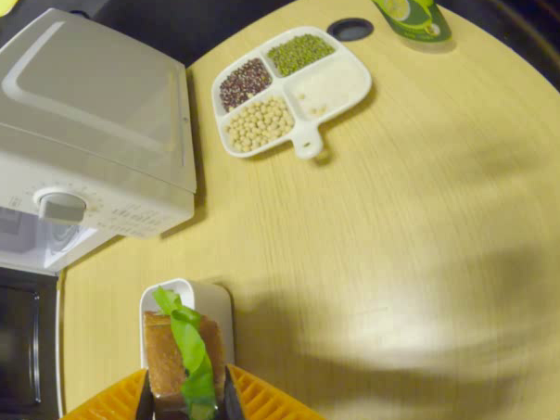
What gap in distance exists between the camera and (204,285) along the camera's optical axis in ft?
0.654

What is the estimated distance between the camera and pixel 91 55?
0.228m

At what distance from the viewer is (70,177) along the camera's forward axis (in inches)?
6.45

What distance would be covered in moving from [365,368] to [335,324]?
0.040 meters

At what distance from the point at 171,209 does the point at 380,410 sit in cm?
23.7

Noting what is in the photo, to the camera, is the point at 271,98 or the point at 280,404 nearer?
the point at 280,404

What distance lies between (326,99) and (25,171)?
0.254 m

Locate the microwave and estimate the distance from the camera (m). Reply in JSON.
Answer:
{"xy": [69, 108], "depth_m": 0.176}

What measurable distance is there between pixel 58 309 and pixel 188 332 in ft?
1.466

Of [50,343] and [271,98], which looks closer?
[271,98]

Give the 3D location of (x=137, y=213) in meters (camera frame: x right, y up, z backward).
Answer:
(-0.117, -0.001, -0.224)

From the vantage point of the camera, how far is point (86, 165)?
176 mm

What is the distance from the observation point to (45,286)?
38.6 cm

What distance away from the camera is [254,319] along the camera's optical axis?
210 millimetres

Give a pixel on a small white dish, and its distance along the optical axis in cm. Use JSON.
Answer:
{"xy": [212, 298], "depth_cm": 19.7}

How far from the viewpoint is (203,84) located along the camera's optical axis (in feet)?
1.241

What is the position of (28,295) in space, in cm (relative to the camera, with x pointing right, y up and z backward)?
(-43.1, -16.1, -35.6)

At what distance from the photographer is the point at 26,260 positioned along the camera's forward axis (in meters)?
0.376

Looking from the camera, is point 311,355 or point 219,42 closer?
point 311,355
